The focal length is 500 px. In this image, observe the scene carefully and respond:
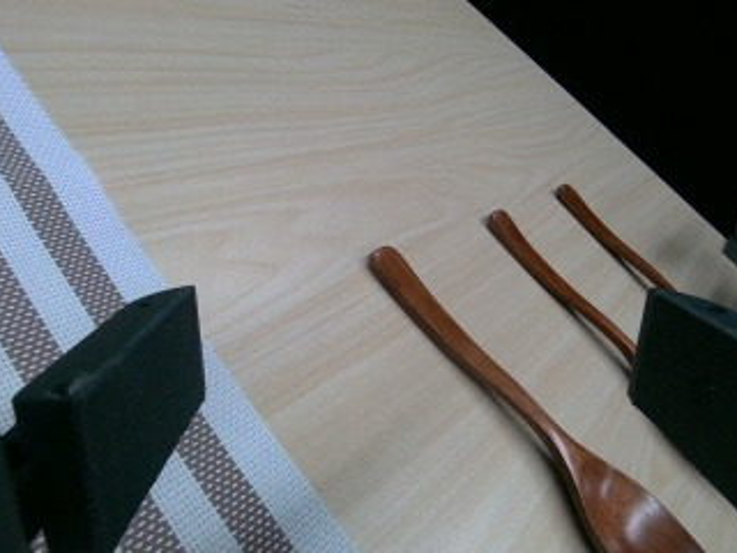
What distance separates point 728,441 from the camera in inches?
2.59

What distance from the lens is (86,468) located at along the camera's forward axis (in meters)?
0.061

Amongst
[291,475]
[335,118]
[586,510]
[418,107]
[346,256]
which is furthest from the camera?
[418,107]

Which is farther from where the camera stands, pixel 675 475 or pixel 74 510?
pixel 675 475

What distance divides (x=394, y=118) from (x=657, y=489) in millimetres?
244

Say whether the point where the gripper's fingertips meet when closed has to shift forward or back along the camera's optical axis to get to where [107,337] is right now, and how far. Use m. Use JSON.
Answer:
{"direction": "back", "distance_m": 0.040}

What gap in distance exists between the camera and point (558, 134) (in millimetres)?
435

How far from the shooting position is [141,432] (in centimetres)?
7.5

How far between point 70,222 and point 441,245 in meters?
0.162

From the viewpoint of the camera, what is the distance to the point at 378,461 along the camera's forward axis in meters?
0.164

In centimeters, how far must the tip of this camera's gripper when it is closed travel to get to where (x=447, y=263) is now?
13.8

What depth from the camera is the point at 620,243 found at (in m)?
0.336

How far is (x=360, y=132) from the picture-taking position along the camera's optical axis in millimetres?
286

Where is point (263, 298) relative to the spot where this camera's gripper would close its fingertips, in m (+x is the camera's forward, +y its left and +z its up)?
(0.070, 0.049, 0.000)

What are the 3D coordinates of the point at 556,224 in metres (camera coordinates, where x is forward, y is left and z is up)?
(0.327, -0.123, 0.034)

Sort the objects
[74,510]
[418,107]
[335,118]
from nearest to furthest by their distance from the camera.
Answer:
1. [74,510]
2. [335,118]
3. [418,107]

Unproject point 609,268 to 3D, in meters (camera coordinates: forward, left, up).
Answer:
(0.323, -0.157, 0.005)

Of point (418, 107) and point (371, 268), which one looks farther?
point (418, 107)

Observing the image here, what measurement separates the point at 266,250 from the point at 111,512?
5.46 inches

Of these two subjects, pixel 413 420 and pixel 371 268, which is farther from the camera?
pixel 371 268

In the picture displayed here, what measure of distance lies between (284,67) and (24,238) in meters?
0.185

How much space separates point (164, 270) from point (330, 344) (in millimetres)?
63

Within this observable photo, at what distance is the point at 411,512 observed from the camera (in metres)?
0.158

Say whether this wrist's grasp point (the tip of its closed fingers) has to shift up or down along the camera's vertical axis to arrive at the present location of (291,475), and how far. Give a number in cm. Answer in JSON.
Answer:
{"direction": "down", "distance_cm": 5.2}

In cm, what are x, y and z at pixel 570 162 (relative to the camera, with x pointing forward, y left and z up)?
(40.8, -16.6, 9.4)

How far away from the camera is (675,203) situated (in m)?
0.471

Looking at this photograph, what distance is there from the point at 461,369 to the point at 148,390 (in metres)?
0.151
